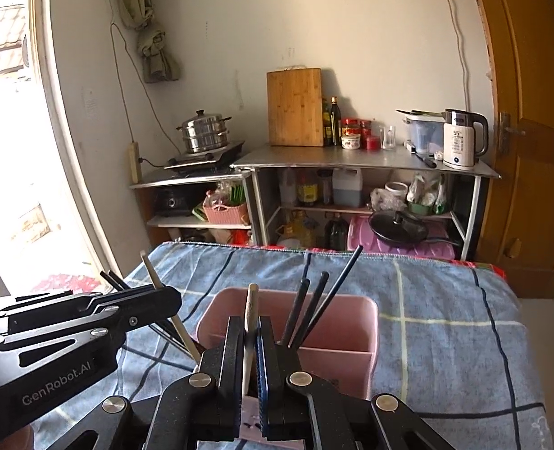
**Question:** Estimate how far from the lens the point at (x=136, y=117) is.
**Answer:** approx. 55.1 in

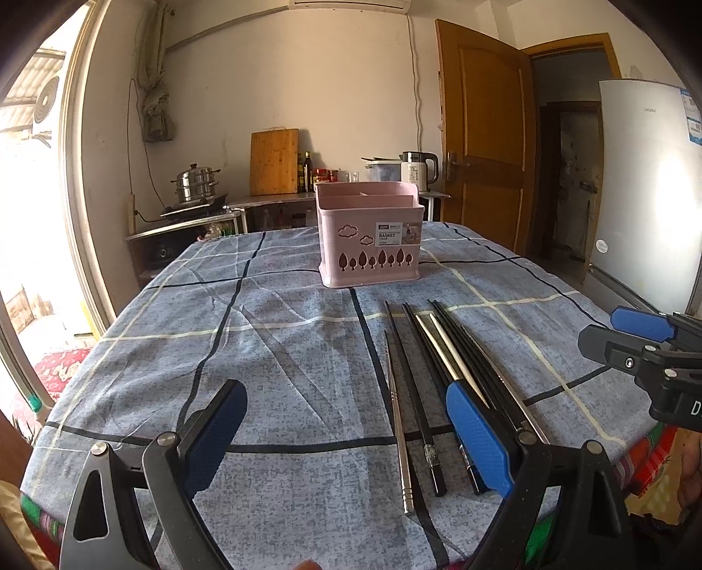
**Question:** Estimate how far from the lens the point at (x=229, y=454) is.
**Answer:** approx. 6.0 in

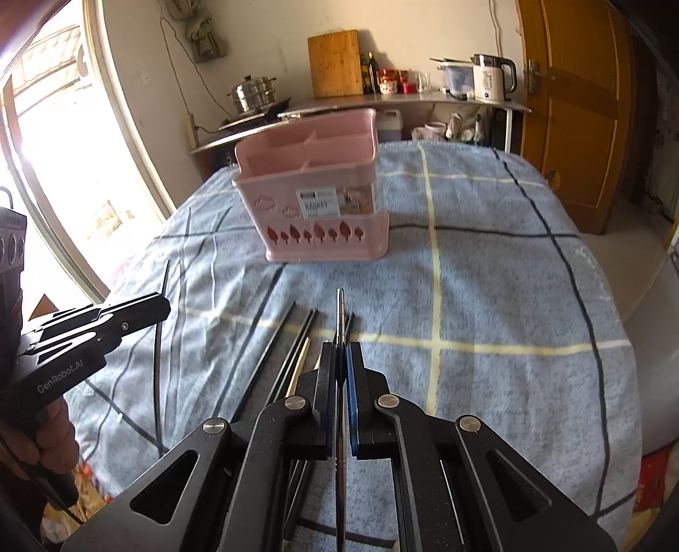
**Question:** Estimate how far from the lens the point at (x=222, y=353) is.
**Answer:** approx. 9.1 in

